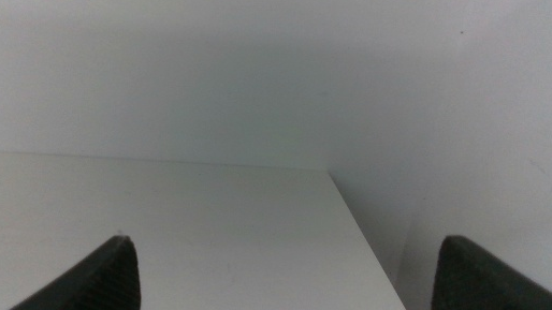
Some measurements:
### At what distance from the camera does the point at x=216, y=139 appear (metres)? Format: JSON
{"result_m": 0.65}

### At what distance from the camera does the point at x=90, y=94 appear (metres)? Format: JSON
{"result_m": 0.59}

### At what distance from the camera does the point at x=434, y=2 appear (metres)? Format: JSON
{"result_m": 0.62}

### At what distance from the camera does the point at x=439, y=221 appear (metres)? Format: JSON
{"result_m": 0.67}

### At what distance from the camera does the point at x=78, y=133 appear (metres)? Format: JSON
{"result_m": 0.61}

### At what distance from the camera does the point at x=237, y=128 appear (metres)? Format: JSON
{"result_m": 0.64}

